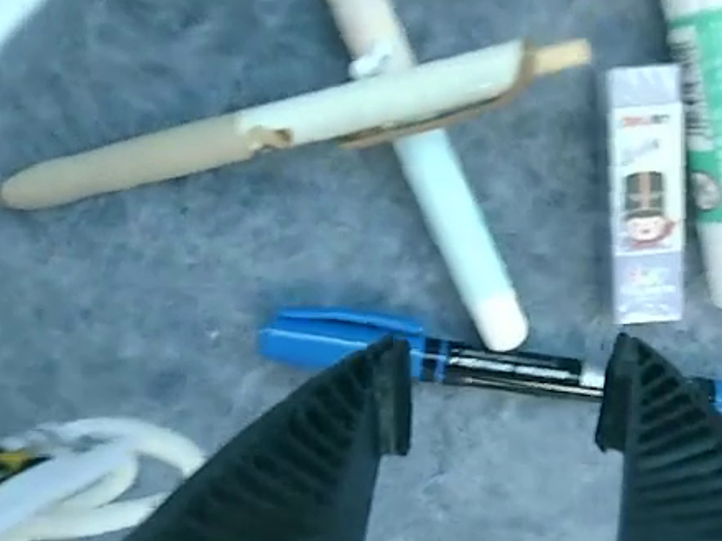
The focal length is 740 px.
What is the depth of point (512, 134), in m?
0.182
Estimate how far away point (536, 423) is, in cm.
19.7
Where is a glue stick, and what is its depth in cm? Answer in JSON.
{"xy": [711, 0], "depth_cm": 16.1}
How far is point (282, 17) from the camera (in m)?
0.175
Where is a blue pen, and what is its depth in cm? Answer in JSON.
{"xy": [301, 337], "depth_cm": 18.0}
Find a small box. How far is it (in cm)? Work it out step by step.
Position in the image: (645, 107)
Edges: (643, 68), (651, 321)
Size in the image = sqrt((651 - 643)^2 + (321 - 68)^2) = 253 px
Physical size ≈ 5.9 cm
Depth = focal length * physical size / size in the image = 740 * 5.9 / 253 = 17.3 cm
